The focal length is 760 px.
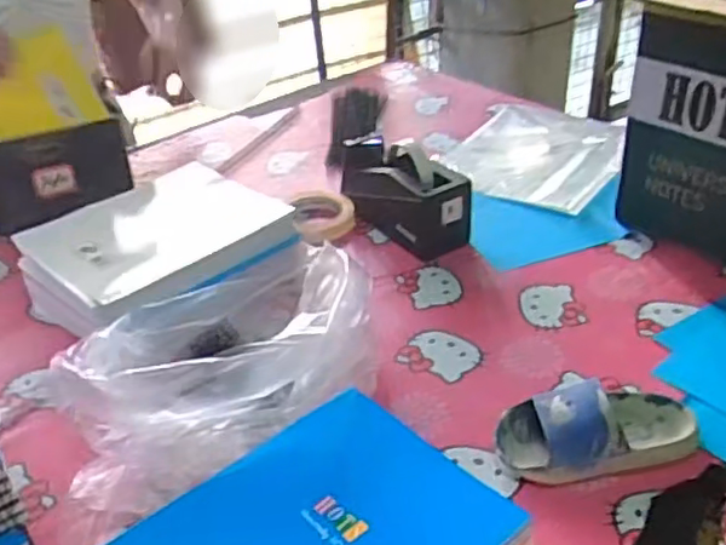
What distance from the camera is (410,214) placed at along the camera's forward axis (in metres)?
0.968

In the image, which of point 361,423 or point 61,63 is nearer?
point 361,423

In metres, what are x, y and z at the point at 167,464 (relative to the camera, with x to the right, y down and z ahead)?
(-0.160, 0.157, 0.622)

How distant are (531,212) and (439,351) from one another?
350mm

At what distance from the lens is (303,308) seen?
761 millimetres

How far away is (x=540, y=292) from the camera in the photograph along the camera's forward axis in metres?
0.897

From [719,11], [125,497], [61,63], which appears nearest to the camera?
[125,497]

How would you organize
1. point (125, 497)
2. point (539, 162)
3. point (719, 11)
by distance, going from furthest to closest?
point (539, 162), point (719, 11), point (125, 497)

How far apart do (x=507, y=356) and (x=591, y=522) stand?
21.9 centimetres

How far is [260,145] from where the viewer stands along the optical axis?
1.283m

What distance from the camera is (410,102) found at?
55.21 inches

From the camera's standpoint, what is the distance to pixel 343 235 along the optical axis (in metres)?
1.046

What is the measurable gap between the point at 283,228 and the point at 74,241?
238 millimetres

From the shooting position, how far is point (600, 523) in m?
0.619

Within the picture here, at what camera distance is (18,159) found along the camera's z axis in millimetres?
1064

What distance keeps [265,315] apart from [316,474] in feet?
0.845

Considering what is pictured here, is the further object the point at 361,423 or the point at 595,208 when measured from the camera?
the point at 595,208

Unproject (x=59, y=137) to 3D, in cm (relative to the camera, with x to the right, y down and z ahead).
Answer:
(-42.9, -19.1, 107.5)

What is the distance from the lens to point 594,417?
646 millimetres

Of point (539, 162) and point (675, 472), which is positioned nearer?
point (675, 472)

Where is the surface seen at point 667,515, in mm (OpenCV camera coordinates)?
(248, 198, 619)

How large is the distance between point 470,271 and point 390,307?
123 millimetres

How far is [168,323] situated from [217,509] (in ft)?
0.753
